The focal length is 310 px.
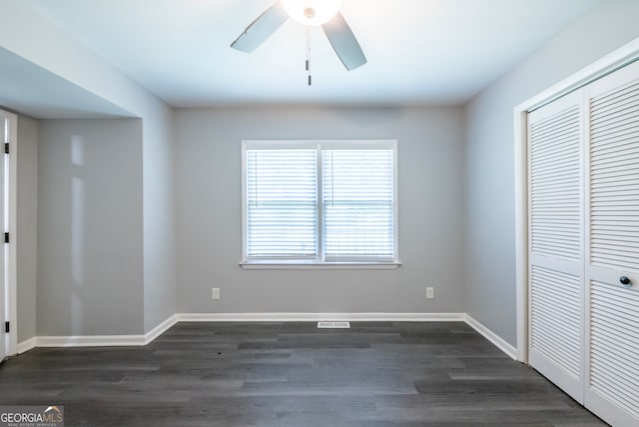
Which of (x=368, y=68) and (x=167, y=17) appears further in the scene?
(x=368, y=68)

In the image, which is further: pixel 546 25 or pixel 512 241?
pixel 512 241

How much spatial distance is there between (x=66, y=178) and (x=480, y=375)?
157 inches

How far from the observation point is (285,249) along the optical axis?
363 cm

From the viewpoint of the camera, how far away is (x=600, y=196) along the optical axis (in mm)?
1897

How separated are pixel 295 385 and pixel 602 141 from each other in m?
2.57

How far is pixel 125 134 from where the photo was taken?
296 centimetres

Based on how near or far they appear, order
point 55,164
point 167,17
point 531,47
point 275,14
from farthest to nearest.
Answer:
point 55,164 → point 531,47 → point 167,17 → point 275,14

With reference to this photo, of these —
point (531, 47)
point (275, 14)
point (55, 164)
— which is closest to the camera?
point (275, 14)

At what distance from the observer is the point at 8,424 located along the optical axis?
1.90 meters

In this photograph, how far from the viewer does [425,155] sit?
360cm

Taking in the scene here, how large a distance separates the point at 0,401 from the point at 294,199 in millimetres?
2795

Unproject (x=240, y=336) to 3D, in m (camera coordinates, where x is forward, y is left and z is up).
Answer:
(3.17, 0.81, -1.25)

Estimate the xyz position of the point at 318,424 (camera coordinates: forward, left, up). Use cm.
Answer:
(187, 1, -126)

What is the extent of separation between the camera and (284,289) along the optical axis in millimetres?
3611

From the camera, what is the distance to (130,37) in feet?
7.09

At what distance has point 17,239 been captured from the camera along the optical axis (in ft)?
9.22

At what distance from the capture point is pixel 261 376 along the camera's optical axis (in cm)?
240

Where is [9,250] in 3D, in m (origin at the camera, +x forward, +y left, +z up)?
(2.74, 2.73, -0.33)

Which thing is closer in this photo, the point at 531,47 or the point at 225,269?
the point at 531,47

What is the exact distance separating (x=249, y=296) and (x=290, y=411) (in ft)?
5.80

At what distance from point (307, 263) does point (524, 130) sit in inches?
96.5

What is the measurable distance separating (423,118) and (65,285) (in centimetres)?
407
